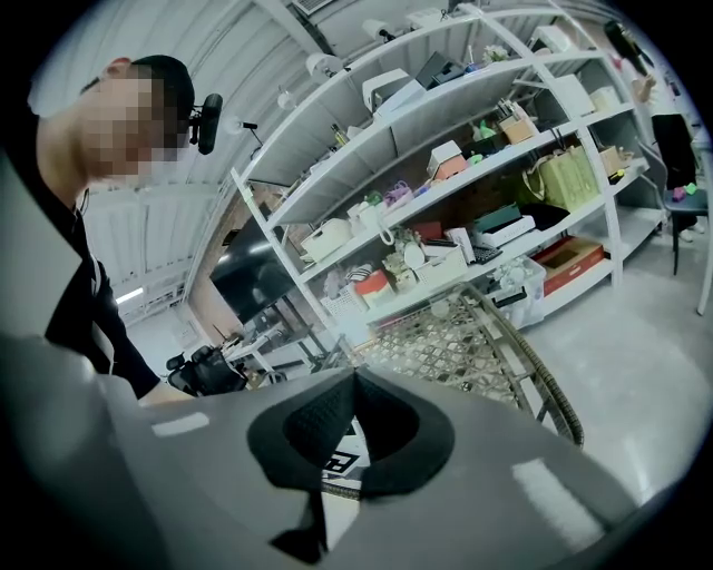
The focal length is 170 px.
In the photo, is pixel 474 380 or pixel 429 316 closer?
pixel 474 380

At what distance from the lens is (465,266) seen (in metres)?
0.691

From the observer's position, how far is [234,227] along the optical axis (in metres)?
1.870

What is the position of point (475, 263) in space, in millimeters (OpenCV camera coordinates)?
(566, -99, 712)

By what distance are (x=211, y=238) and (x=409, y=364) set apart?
3.092 meters

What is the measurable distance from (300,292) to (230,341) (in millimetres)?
1835

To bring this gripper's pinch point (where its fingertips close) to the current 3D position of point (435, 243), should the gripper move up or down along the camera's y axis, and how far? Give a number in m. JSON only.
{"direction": "up", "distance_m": 0.239}

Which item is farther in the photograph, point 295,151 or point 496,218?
point 295,151

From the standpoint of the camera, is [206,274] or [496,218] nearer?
[496,218]

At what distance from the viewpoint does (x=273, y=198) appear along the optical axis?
1.076 m

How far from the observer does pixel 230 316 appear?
2575 millimetres

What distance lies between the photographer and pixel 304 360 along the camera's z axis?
2.079m

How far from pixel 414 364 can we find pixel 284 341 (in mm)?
1422

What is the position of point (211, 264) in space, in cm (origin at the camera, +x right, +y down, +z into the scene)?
(-244.6, -32.7, 229.7)

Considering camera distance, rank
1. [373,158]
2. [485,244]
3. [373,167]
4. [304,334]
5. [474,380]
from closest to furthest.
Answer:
1. [474,380]
2. [485,244]
3. [373,158]
4. [373,167]
5. [304,334]

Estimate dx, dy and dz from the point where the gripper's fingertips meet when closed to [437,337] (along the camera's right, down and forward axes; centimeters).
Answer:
(23.0, 9.8, 32.7)

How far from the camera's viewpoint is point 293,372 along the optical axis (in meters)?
2.361

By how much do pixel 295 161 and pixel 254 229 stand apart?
0.621 meters

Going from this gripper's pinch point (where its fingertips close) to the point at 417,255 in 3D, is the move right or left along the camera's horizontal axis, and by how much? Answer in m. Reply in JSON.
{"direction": "right", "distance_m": 0.276}

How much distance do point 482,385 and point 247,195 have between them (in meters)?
1.411

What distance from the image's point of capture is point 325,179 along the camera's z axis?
2.768ft

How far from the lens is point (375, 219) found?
32.75 inches

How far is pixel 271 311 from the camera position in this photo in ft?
6.754

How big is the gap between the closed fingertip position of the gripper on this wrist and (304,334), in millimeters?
1425

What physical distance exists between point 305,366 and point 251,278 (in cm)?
159.7

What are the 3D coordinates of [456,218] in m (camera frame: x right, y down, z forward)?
(0.758, -0.500, 1.138)

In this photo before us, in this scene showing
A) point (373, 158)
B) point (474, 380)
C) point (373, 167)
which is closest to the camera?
point (474, 380)
